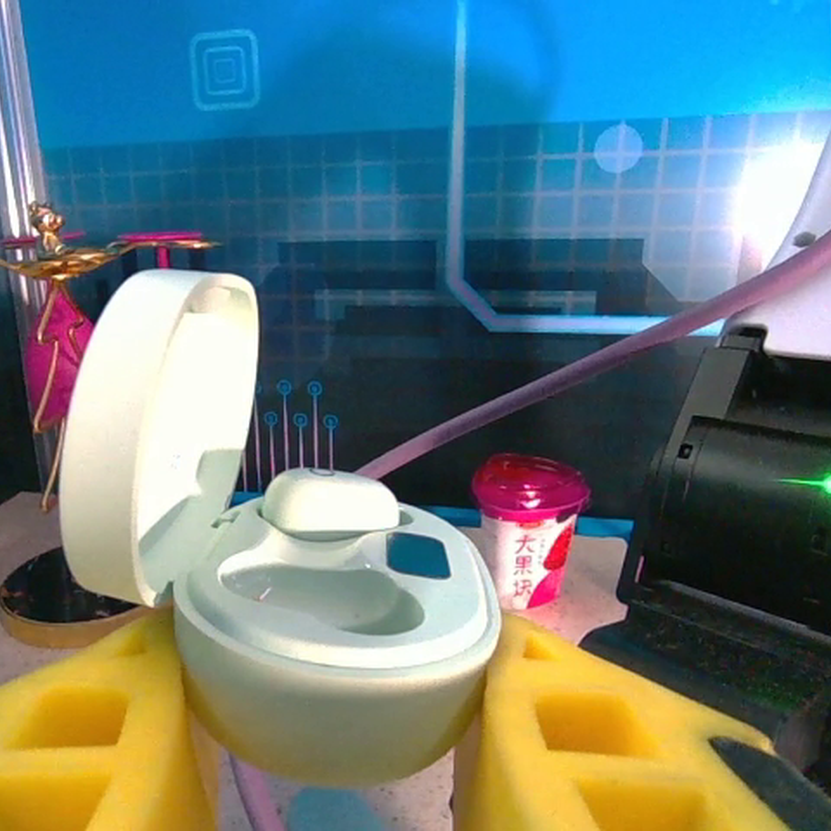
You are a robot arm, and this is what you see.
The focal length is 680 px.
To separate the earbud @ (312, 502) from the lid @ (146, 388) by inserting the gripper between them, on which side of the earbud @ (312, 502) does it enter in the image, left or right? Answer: Left
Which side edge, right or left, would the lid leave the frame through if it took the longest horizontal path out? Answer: Right
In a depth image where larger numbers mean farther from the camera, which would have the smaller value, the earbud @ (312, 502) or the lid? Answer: The lid
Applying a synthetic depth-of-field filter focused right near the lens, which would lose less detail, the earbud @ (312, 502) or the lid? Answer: The lid
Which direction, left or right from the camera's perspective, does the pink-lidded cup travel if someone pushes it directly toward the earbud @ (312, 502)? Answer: Left
